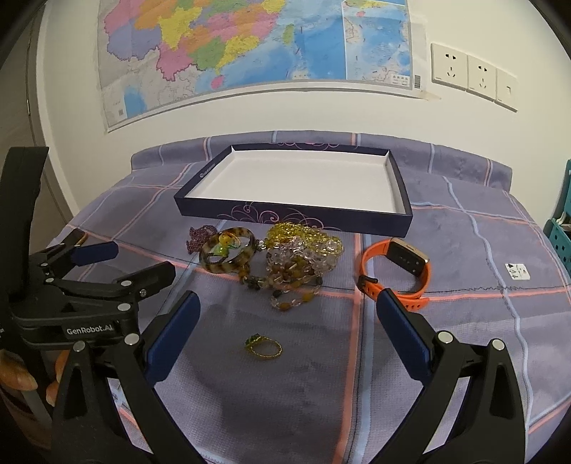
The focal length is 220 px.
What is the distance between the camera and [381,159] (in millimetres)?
341

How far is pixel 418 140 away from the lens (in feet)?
1.225

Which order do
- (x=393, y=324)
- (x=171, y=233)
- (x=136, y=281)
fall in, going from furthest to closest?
(x=171, y=233)
(x=136, y=281)
(x=393, y=324)

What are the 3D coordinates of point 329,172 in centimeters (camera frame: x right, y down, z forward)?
(6.7, -9.4, 34.6)

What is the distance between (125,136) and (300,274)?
74.3 cm

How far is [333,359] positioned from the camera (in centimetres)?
13.0

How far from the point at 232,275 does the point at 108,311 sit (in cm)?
12.9

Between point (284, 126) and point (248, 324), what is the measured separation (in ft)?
1.335

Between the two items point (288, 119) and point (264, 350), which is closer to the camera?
point (264, 350)

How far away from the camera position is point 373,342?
135mm

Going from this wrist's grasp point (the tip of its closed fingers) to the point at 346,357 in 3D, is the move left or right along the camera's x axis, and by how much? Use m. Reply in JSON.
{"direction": "right", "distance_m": 0.039}

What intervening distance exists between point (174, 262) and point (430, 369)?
0.789 feet

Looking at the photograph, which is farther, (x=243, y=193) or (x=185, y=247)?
(x=243, y=193)

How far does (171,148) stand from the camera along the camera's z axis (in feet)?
1.645

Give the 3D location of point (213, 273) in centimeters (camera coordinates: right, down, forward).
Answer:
(-7.2, 4.3, 20.3)

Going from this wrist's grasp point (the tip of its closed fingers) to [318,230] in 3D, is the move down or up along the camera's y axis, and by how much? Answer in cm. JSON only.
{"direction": "up", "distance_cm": 3.6}

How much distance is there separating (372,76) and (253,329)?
0.451 meters

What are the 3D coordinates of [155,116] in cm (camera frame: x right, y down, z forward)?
(-37.2, -31.8, 47.5)

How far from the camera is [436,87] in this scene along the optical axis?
293mm

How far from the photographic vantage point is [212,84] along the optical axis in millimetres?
398

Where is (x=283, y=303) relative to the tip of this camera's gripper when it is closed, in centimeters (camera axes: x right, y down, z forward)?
(-0.5, 2.3, 4.0)

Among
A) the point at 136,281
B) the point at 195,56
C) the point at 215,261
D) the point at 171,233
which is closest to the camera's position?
the point at 136,281

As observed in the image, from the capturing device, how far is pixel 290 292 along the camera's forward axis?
18.0 cm

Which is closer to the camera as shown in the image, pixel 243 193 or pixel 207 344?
pixel 207 344

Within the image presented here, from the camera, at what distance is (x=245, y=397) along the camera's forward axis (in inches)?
4.36

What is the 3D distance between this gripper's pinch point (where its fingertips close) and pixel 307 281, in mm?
56

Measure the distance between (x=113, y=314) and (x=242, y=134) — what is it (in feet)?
1.506
